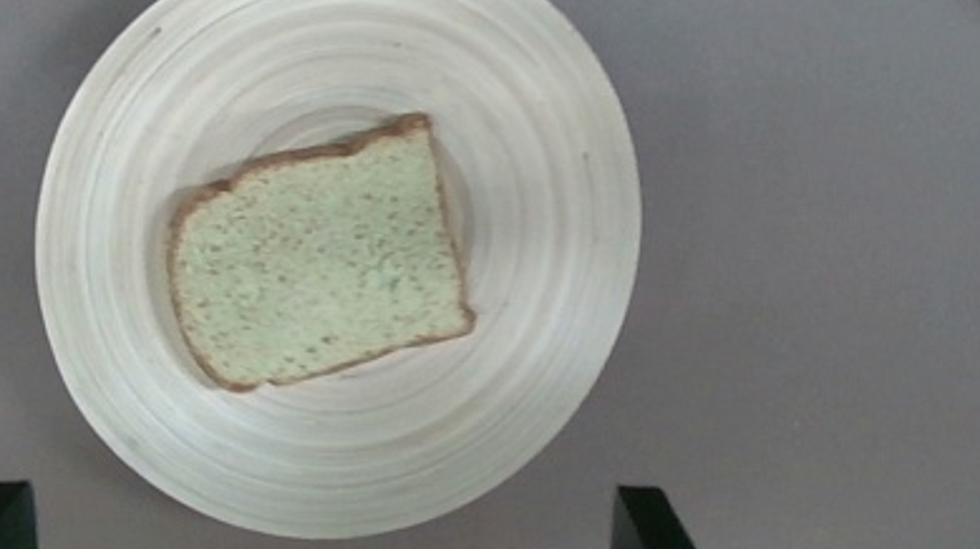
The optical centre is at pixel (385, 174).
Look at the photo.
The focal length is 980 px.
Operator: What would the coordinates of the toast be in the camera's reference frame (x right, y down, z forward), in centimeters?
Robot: (-3.2, 4.0, 48.4)
